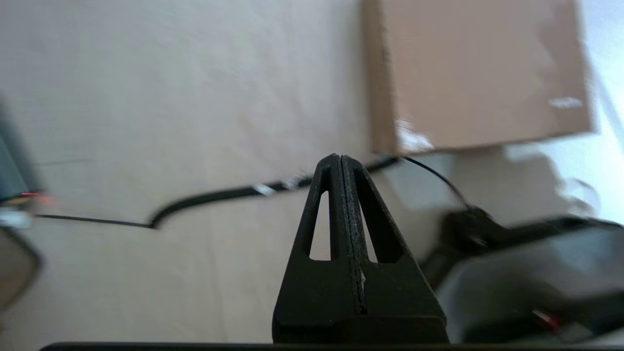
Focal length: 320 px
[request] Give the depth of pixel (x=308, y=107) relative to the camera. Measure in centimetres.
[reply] Pixel (x=308, y=107) sits about 65.6 cm away.
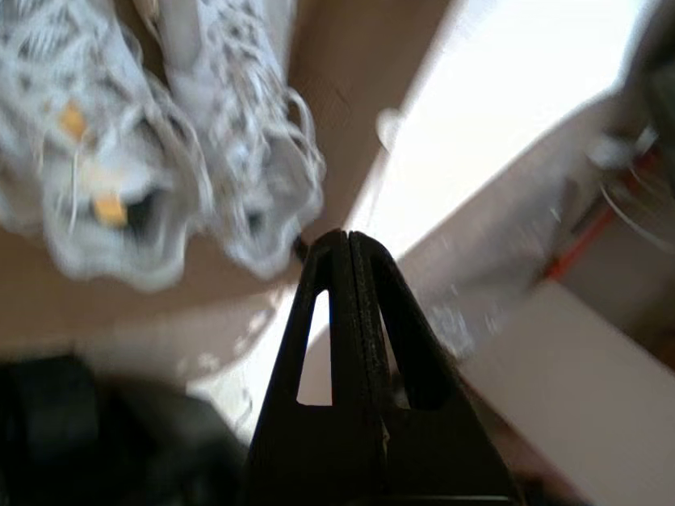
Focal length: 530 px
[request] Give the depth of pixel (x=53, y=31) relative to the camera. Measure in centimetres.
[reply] Pixel (x=53, y=31) sits about 22.1 cm away.
